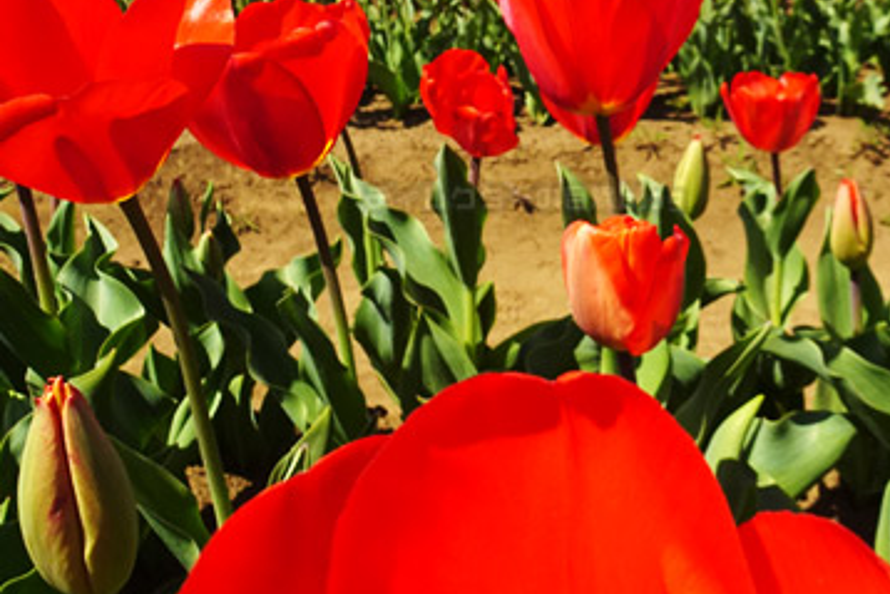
depth reading for the tulip bud @ x=75, y=500: 15.9 inches
the red tulip @ x=600, y=16 camera range: 21.7 inches
viewer distance to the surface at x=36, y=344: 27.1 inches
closer one (the surface at x=463, y=438, the tulip stem @ x=182, y=356): the surface at x=463, y=438
d_depth(the surface at x=632, y=274, the surface at x=406, y=488): 7.3 inches
